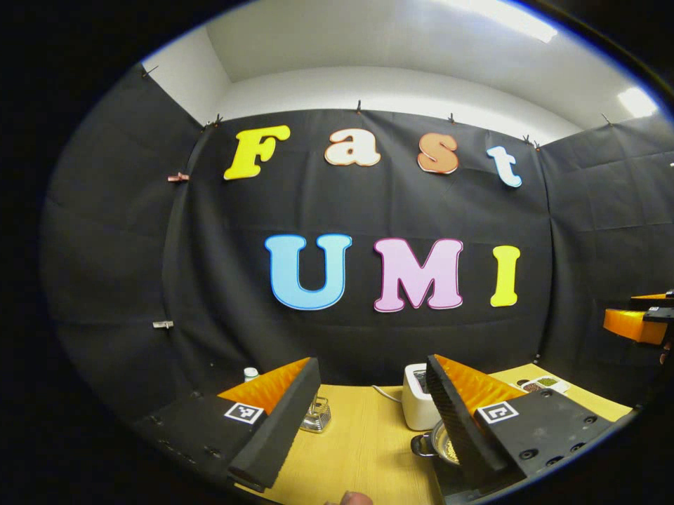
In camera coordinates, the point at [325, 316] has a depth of 81.2 centimeters.
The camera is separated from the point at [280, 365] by 79.2 centimeters.
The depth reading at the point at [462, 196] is 83.5 centimeters.
